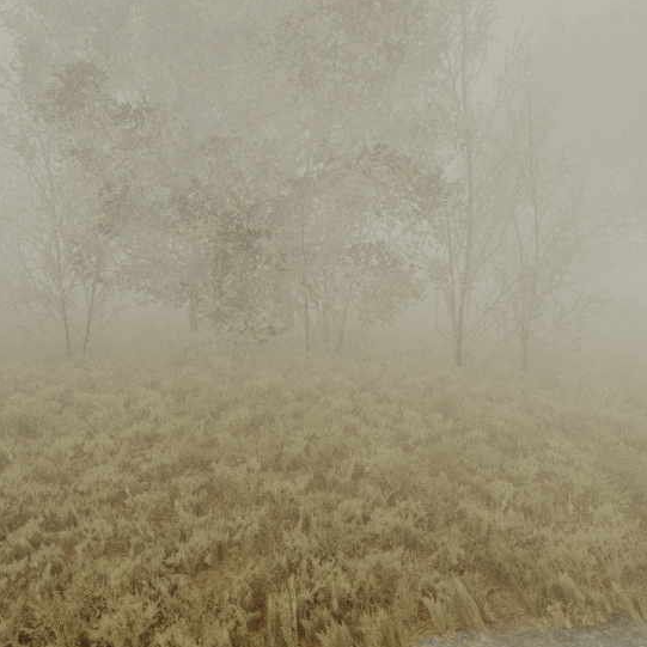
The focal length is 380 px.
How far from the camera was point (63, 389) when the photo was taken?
30.3ft

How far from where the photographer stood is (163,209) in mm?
11398

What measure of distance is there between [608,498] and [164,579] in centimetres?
622

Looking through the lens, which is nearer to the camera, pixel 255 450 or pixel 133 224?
pixel 255 450

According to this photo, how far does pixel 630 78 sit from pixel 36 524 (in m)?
28.0

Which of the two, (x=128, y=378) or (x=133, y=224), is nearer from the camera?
(x=128, y=378)

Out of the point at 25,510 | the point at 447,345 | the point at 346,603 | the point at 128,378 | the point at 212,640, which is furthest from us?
the point at 447,345

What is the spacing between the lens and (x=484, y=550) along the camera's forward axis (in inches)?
184

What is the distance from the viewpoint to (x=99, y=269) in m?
12.1

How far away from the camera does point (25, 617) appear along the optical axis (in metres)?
3.73

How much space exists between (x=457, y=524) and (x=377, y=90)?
11397 millimetres

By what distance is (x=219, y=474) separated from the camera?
5.80 m

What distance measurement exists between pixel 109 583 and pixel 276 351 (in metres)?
9.17

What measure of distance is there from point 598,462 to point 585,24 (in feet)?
83.2

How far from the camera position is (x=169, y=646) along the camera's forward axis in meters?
3.46

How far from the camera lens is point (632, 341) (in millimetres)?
15491

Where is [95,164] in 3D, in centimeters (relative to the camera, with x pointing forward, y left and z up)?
(1092, 669, 463)

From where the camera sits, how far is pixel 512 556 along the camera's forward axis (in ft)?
15.4

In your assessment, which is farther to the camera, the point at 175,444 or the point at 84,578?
the point at 175,444

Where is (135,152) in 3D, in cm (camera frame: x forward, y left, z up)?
(1058, 530, 479)

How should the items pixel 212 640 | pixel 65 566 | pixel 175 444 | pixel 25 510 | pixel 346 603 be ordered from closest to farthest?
pixel 212 640
pixel 346 603
pixel 65 566
pixel 25 510
pixel 175 444

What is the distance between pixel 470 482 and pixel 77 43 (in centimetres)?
1794

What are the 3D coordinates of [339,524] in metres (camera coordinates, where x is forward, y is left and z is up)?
(4.67, -0.18, -2.48)
